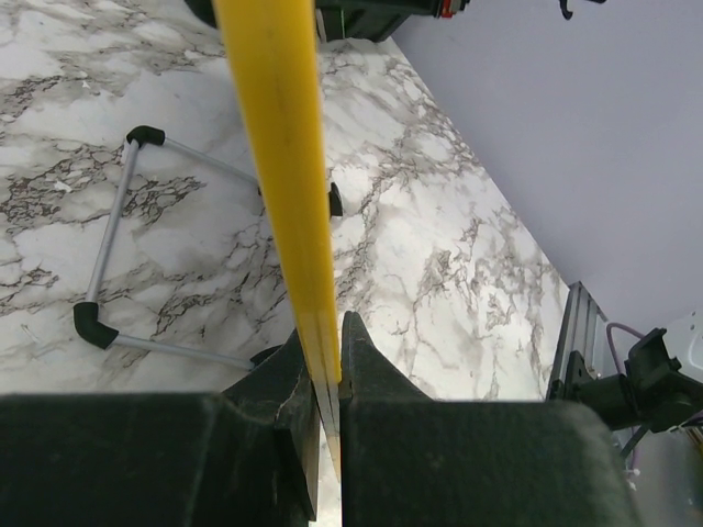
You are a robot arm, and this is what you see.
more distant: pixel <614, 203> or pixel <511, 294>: pixel <614, 203>
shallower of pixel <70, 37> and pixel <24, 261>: pixel <24, 261>
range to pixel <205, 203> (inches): 11.9
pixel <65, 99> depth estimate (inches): 10.4
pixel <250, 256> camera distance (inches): 12.1
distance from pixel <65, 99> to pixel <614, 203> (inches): 29.5
